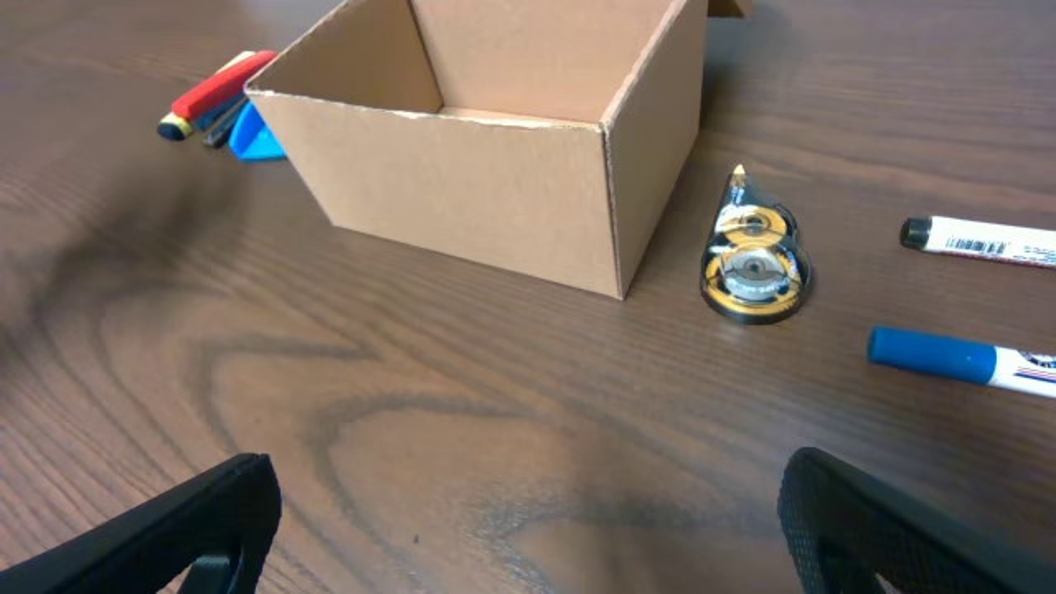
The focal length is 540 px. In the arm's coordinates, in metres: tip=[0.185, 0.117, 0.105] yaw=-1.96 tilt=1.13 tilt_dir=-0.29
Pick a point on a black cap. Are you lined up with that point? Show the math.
Black cap: pixel (914, 233)
Going straight down, the gripper lands: below the picture
Error right in the picture ~ 0.155 m
Error up in the picture ~ 0.140 m
Picture right, in the arm's axes = (cos(yaw), sin(yaw)) = (cos(-1.96), sin(-1.96)) = (-0.379, -0.925)
Picture up, in the arm's axes = (-sin(yaw), cos(yaw)) = (0.925, -0.379)
Move = error right * picture right + error up * picture up = 0.155 * (-0.379, -0.925) + 0.140 * (0.925, -0.379) = (0.071, -0.196) m
Target = tip + move = (0.185, 0.117) + (0.071, -0.196) = (0.256, -0.079) m
Length of the move = sqrt(0.071**2 + (-0.196)**2) = 0.208 m
Lined up (within 0.02 m)? 0.208 >= 0.02, so no
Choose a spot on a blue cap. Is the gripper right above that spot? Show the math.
Blue cap: pixel (941, 355)
Going straight down, the gripper lands: below the picture
Error right in the picture ~ 0.138 m
Error up in the picture ~ 0.078 m
Picture right, in the arm's axes = (cos(yaw), sin(yaw)) = (cos(-1.96), sin(-1.96)) = (-0.379, -0.925)
Picture up, in the arm's axes = (-sin(yaw), cos(yaw)) = (0.925, -0.379)
Move = error right * picture right + error up * picture up = 0.138 * (-0.379, -0.925) + 0.078 * (0.925, -0.379) = (0.020, -0.157) m
Target = tip + move = (0.185, 0.117) + (0.020, -0.157) = (0.205, -0.040) m
Length of the move = sqrt(0.020**2 + (-0.157)**2) = 0.158 m
Lined up (within 0.02 m)? 0.158 >= 0.02, so no
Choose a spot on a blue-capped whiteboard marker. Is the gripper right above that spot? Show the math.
Blue-capped whiteboard marker: pixel (980, 363)
Going straight down, the gripper lands: below the picture
Error right in the picture ~ 0.149 m
Error up in the picture ~ 0.073 m
Picture right, in the arm's axes = (cos(yaw), sin(yaw)) = (cos(-1.96), sin(-1.96)) = (-0.379, -0.925)
Picture up, in the arm's axes = (-sin(yaw), cos(yaw)) = (0.925, -0.379)
Move = error right * picture right + error up * picture up = 0.149 * (-0.379, -0.925) + 0.073 * (0.925, -0.379) = (0.011, -0.165) m
Target = tip + move = (0.185, 0.117) + (0.011, -0.165) = (0.196, -0.048) m
Length of the move = sqrt(0.011**2 + (-0.165)**2) = 0.165 m
Lined up (within 0.02 m)? 0.165 >= 0.02, so no
